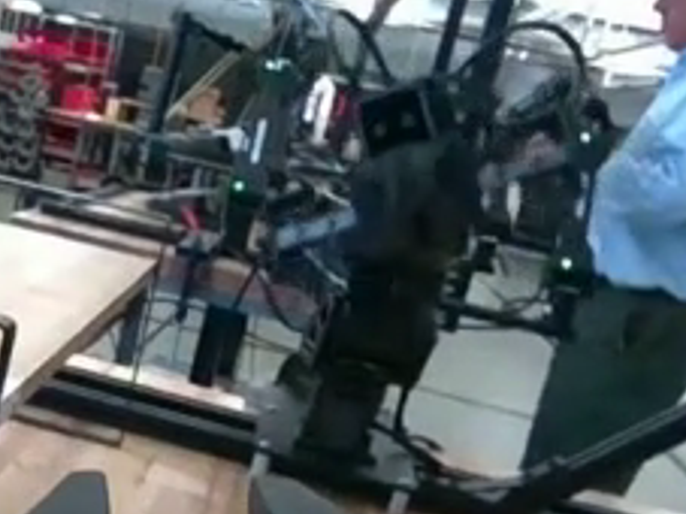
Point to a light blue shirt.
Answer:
(672, 182)

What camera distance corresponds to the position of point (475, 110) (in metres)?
0.68

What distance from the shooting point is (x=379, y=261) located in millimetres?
726

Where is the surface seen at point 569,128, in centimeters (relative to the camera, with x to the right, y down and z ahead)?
(13.4, -7.8, 66.8)

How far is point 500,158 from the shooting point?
67.8 centimetres

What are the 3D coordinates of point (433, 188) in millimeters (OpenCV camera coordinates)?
(55, -44, 688)

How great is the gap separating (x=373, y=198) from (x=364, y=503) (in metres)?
0.23

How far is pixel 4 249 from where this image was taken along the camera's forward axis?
0.63m

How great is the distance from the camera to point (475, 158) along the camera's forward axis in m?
0.68

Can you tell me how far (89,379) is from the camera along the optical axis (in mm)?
842

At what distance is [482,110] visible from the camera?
0.68 m

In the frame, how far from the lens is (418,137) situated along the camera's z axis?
705mm
